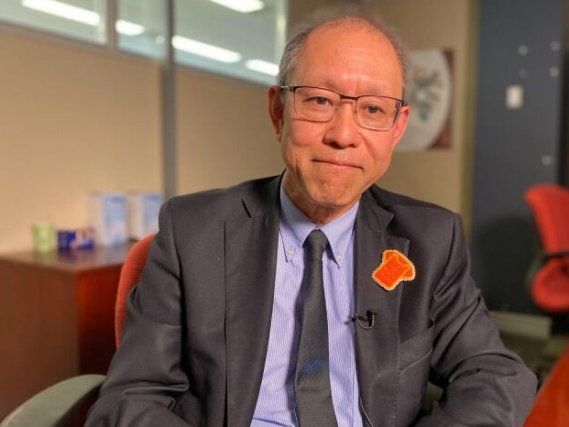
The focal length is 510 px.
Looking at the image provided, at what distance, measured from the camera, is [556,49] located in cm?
336

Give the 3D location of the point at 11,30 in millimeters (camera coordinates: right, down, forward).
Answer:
(-1179, -790, 2280)

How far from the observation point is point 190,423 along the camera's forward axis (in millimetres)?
979

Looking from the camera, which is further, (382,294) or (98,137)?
(98,137)

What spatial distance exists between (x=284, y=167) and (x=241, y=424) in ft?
1.62

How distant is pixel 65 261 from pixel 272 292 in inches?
54.3

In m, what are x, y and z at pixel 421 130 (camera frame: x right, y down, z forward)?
(1.13, -0.69, 4.23)

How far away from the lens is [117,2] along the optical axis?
268 cm

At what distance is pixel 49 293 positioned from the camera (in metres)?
2.00

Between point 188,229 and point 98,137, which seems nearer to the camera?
point 188,229

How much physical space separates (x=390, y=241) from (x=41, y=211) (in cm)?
192

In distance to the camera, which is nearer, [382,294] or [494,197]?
[382,294]

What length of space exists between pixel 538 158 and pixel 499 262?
794 mm

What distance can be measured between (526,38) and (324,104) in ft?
10.2

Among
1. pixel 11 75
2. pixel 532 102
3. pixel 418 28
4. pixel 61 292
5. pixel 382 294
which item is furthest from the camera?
pixel 418 28

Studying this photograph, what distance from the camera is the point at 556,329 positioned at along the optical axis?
2.20 m

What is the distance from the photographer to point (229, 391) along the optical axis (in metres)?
0.93

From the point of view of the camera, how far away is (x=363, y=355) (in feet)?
3.10

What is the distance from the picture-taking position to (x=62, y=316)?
1962mm

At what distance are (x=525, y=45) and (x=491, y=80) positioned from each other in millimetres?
302

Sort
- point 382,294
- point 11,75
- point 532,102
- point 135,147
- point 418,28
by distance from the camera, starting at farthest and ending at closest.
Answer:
point 418,28
point 532,102
point 135,147
point 11,75
point 382,294

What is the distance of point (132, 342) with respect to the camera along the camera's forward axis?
3.13 ft

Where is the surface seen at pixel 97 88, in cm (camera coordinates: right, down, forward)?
(-94, -63, 264)
